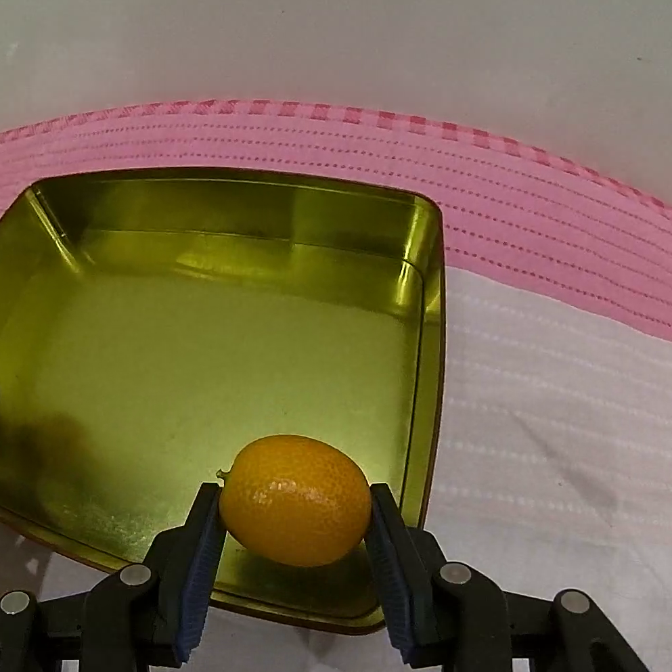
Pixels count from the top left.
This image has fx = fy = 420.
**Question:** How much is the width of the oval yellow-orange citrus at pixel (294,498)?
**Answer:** 4.0 cm

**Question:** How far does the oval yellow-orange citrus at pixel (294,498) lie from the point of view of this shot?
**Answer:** 10.2 cm

